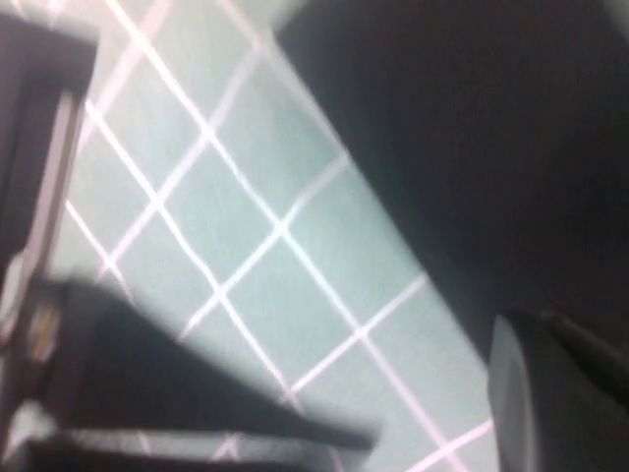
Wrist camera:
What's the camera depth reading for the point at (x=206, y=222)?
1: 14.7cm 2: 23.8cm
2: 23.8cm
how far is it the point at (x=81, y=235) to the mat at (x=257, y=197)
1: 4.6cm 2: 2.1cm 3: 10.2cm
3: 10.2cm
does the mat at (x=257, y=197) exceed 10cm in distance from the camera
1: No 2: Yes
2: Yes
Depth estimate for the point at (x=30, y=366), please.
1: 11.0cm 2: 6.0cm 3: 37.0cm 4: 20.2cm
1: 11.0cm
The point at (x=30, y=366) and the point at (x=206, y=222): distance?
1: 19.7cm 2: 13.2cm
2: 13.2cm
